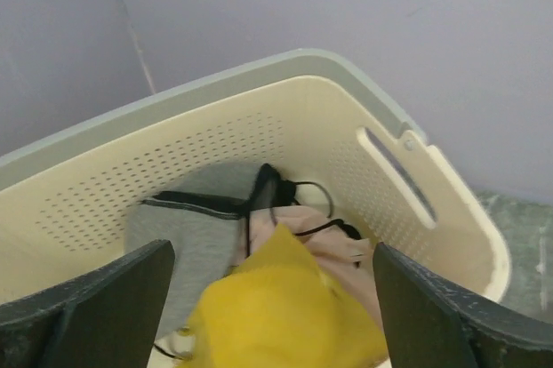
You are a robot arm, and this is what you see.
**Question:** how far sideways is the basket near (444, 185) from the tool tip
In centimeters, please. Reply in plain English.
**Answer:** With respect to the gripper tips, the lateral displacement of the basket near (444, 185) is 12.1 centimeters to the right.

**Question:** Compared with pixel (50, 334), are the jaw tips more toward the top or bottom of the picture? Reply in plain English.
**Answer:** The jaw tips are closer to the top edge than pixel (50, 334).

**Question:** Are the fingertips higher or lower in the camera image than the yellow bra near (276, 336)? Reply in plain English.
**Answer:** The fingertips are higher in the camera image.

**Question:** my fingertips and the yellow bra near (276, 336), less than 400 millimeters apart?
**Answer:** Yes.

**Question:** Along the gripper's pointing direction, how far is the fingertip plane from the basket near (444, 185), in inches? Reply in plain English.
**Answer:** The forward offset of the basket near (444, 185) from the gripper's fingertips along the tool axis is 4.4 inches.

